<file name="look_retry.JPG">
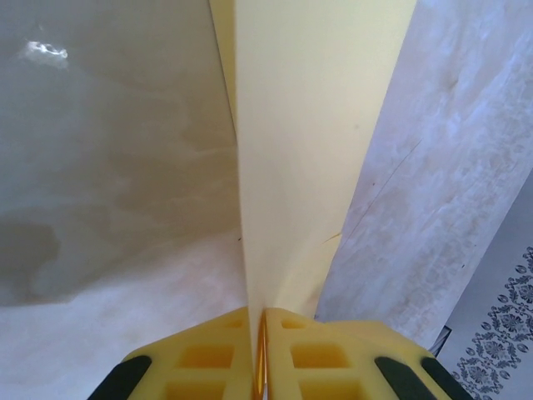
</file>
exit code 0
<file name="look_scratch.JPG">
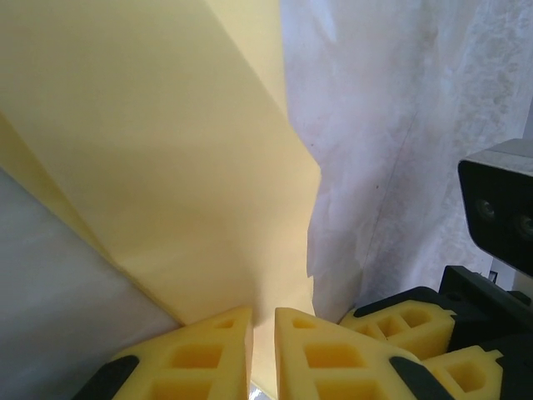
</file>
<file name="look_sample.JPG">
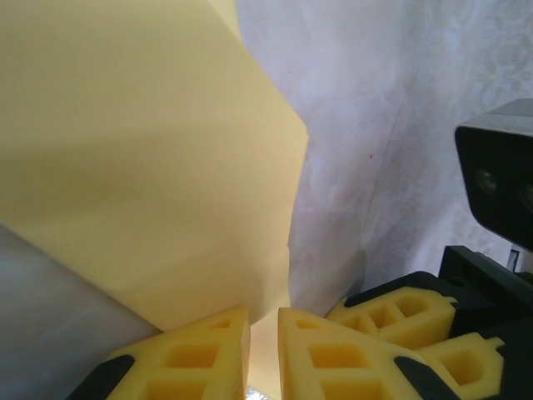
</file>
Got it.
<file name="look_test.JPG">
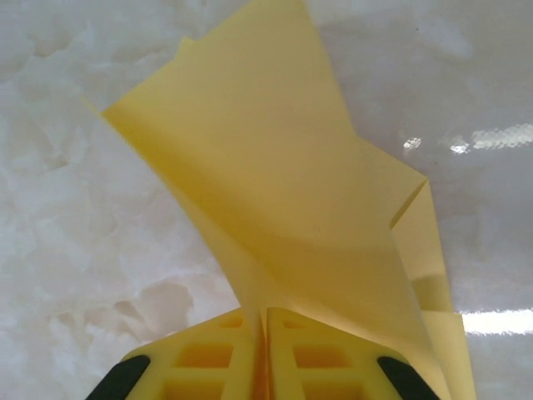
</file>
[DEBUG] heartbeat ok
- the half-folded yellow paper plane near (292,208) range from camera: 5 in
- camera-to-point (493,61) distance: 4 in
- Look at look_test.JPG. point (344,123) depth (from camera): 4 in
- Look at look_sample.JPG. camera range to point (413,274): 5 in
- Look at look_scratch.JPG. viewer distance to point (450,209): 10 in
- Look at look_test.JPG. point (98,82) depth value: 5 in
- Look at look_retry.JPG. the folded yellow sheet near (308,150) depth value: 5 in
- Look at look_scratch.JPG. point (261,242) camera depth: 4 in
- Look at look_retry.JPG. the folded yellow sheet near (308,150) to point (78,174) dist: 3 in
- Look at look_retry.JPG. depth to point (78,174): 3 in
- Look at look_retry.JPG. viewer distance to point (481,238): 17 in
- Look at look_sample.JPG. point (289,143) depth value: 4 in
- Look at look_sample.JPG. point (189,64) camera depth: 3 in
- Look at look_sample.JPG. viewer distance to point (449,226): 9 in
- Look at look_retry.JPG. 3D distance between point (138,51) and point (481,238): 19 in
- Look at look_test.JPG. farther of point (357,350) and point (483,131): point (483,131)
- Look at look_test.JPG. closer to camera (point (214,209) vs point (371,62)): point (371,62)
